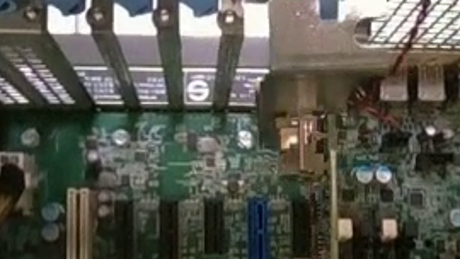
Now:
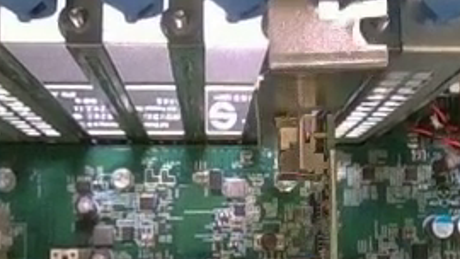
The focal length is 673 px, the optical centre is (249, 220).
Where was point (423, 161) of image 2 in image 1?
[352, 126]
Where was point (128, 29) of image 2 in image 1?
[130, 22]
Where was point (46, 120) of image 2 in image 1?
[68, 90]
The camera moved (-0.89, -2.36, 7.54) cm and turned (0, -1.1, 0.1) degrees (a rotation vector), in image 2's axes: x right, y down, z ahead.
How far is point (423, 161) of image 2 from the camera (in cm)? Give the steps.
In image 1: (352, 126)
Lens distortion: small
With the camera's turn undone = (352, 126) rotated by (0, 1.1, -0.1) degrees = (365, 126)
Parallax in x = 365 - 423 = -58 px
Pixels from centre = 365 - 249 = 116 px
Depth = (focal length · move right - pixels from centre · move ahead) / parallax = (673 · (-0.89) - 116 · 7.54) / (-58) = (-598.97 - 874.64) / (-58) = -1473.61 / (-58) = 25.4 cm
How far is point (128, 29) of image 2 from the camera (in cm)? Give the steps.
In image 1: (130, 22)
Lens distortion: small
With the camera's turn undone = (130, 22) rotated by (0, 1.1, -0.1) degrees = (143, 23)
Parallax in x = 143 - 128 = 15 px
Pixels from centre = 143 - 249 = -106 px
Depth = (focal length · move right - pixels from centre · move ahead) / parallax = (673 · (-0.89) - (-106) · 7.54) / 15 = (-598.97 - (-799.24)) / 15 = 200.27 / 15 = 13.4 cm
